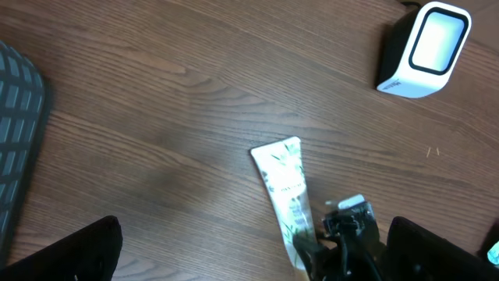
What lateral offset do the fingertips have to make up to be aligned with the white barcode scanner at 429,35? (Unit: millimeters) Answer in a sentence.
For the fingers to line up with the white barcode scanner at 429,35, the hand should shift 256 mm right.

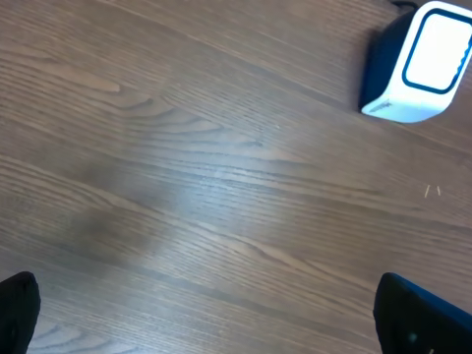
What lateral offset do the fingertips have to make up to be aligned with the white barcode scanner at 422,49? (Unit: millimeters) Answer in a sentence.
For the fingers to line up with the white barcode scanner at 422,49, the hand should shift 251 mm right.

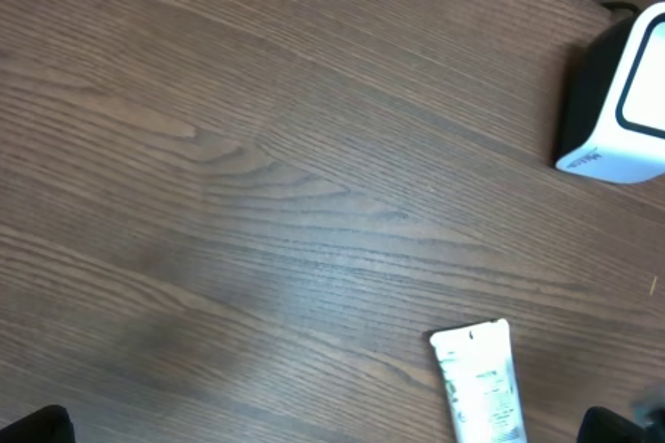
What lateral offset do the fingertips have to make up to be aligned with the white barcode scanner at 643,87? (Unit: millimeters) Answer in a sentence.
For the fingers to line up with the white barcode scanner at 643,87, the hand should shift 251 mm right.

